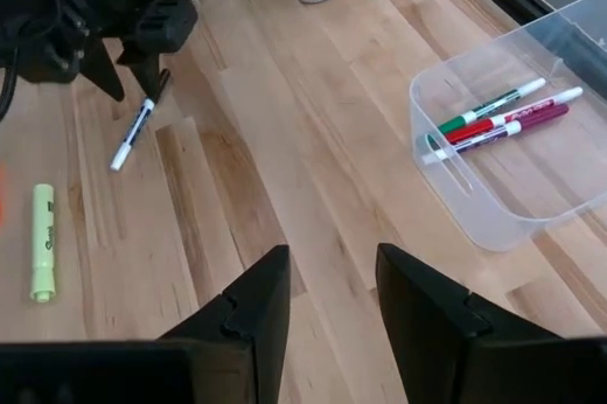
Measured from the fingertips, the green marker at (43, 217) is 14.4 inches away.
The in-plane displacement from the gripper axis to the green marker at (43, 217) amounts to 10.4 inches to the left and 3.7 inches down.
